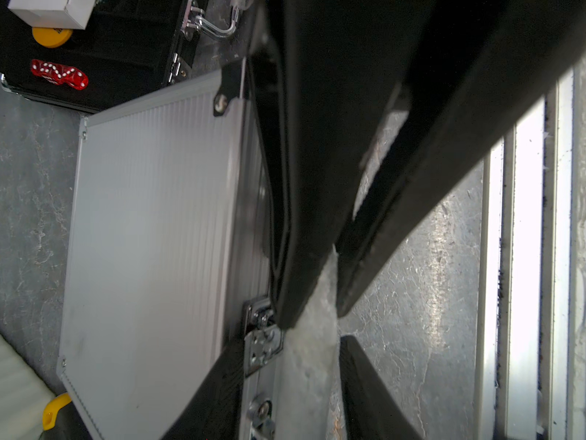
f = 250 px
offset fingertips→the white box near 61,14, gripper frame, all three axes Answer: Left: 23 cm, then up: 14 cm, then forward: 24 cm
